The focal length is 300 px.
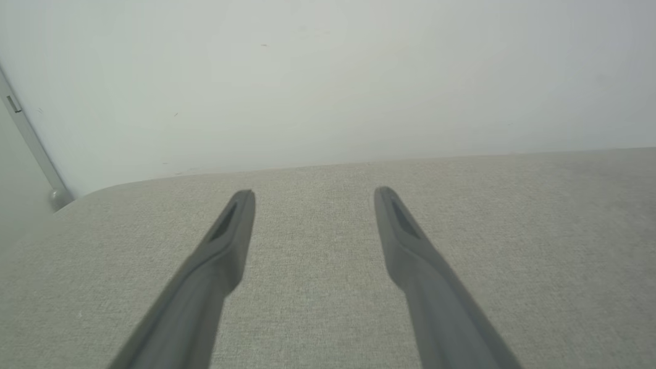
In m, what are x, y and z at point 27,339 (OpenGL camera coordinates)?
(-0.240, -0.124, -0.230)

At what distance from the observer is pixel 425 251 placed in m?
0.076

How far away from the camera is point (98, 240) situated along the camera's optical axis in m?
0.335

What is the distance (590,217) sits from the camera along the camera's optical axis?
0.964 ft

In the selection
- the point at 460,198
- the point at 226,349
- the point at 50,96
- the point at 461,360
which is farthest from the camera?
the point at 50,96

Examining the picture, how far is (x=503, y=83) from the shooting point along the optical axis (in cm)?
57.8

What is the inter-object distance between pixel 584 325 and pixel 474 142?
498 mm

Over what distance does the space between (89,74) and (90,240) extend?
441mm

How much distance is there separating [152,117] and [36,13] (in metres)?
0.274

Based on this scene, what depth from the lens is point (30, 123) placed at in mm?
653

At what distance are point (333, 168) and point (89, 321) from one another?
1.062 feet

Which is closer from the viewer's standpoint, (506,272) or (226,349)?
(226,349)

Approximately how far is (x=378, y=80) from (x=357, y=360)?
0.505 metres

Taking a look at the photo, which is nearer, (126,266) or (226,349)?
(226,349)

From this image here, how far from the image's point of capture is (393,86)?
587 millimetres

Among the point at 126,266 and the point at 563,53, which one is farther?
the point at 563,53

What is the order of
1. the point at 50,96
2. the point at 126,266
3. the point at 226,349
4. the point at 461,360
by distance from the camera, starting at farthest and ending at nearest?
the point at 50,96
the point at 126,266
the point at 226,349
the point at 461,360

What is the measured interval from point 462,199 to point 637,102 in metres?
0.579

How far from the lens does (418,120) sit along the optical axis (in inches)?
24.40

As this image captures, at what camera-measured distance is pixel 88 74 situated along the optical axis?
59.4 cm

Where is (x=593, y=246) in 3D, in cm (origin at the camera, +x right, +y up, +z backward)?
(23.6, -5.6, -25.9)

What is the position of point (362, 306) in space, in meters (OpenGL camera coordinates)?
(0.027, -0.093, -0.231)

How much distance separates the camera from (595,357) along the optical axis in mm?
184
